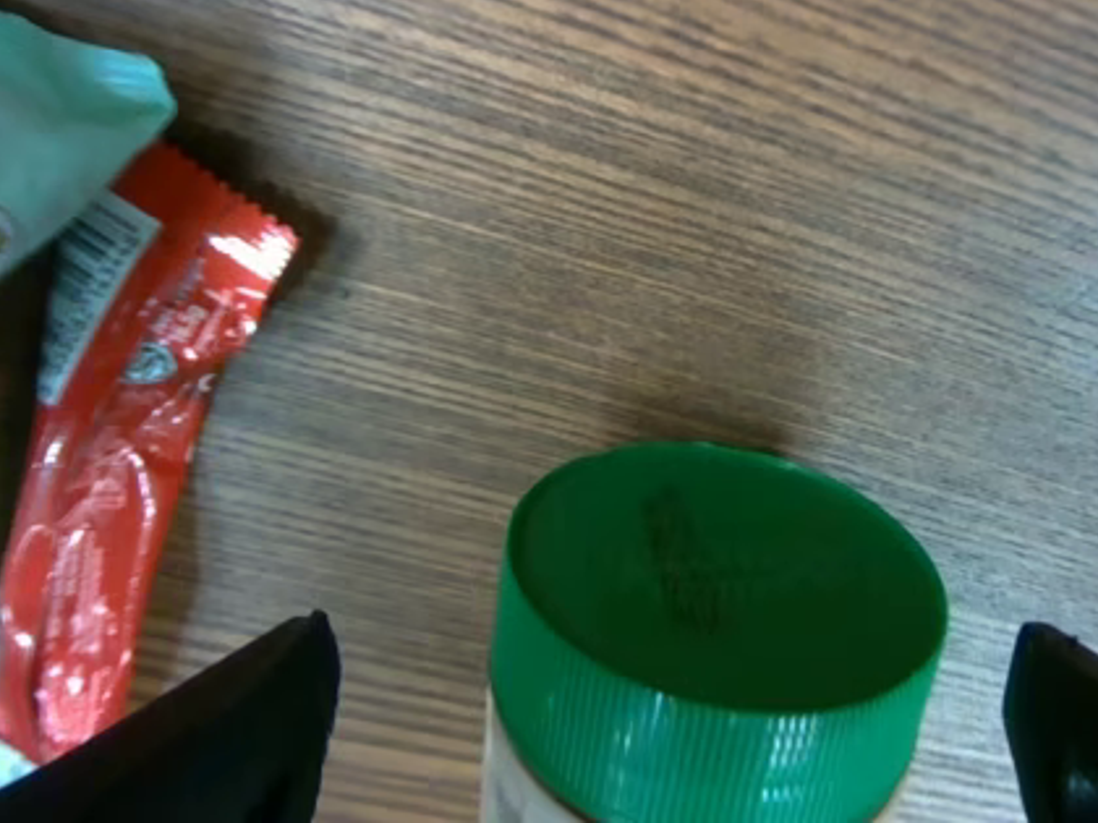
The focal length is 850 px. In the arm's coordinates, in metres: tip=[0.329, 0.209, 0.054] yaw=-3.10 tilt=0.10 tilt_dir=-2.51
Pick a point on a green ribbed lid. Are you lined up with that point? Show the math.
Green ribbed lid: pixel (722, 615)
Spot straight below the gripper: (659, 573)
Offset right in the picture ≈ 0.009 m
Offset up in the picture ≈ -0.005 m
Picture right, in the arm's axes = (cos(yaw), sin(yaw)) = (cos(-3.10), sin(-3.10)) = (-0.999, -0.042)
Picture up, in the arm's axes = (-sin(yaw), cos(yaw)) = (0.042, -0.999)
Move = offset right · picture right + offset up · picture up = 0.009 · (-0.999, -0.042) + (-0.005) · (0.042, -0.999) = (-0.009, 0.005) m
Goal = tip + move = (0.329, 0.209) + (-0.009, 0.005) = (0.320, 0.214) m
Length of the move = √((-0.009)² + 0.005²) = 0.010 m
Lined up (within 0.02 m)? 0.010 < 0.02, so yes
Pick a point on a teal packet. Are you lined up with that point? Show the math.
Teal packet: pixel (3, 116)
Spot straight below the gripper: (659, 573)
Offset right in the picture ≈ -0.081 m
Offset up in the picture ≈ 0.055 m
Picture right, in the arm's axes = (cos(yaw), sin(yaw)) = (cos(-3.10), sin(-3.10)) = (-0.999, -0.042)
Picture up, in the arm's axes = (-sin(yaw), cos(yaw)) = (0.042, -0.999)
Move = offset right · picture right + offset up · picture up = -0.081 · (-0.999, -0.042) + 0.055 · (0.042, -0.999) = (0.083, -0.052) m
Goal = tip + move = (0.329, 0.209) + (0.083, -0.052) = (0.412, 0.157) m
Length of the move = √(0.083² + (-0.052)²) = 0.098 m
Lined up (within 0.02 m)? 0.098 ≥ 0.02, so no
